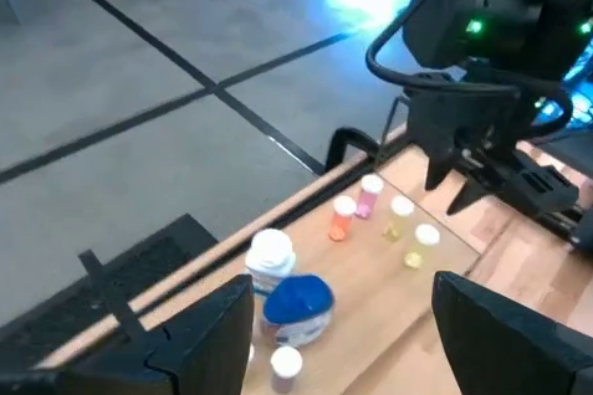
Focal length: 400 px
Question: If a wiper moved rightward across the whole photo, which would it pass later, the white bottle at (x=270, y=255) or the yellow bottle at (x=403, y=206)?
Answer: the yellow bottle

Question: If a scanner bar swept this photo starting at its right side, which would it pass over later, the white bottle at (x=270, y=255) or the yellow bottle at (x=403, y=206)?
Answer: the white bottle

